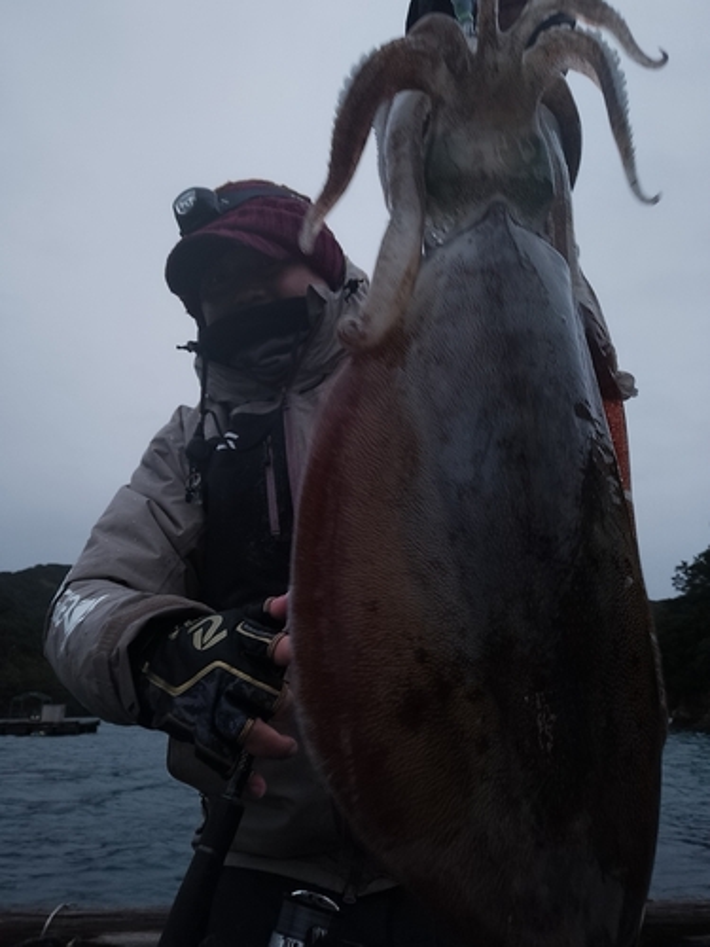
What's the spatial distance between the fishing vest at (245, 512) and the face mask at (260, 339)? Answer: around 0.24 m
